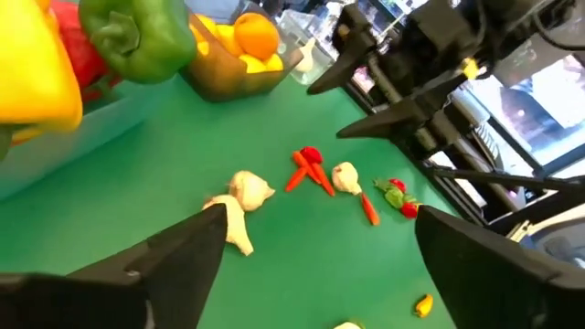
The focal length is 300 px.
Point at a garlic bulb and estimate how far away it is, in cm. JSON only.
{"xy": [344, 175], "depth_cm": 44.8}
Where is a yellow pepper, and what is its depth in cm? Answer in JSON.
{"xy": [41, 103], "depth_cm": 13.9}
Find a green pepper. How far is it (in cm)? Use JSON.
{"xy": [137, 30], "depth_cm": 21.2}
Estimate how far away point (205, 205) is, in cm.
28.0
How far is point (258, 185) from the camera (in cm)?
30.7
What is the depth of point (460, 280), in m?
0.083
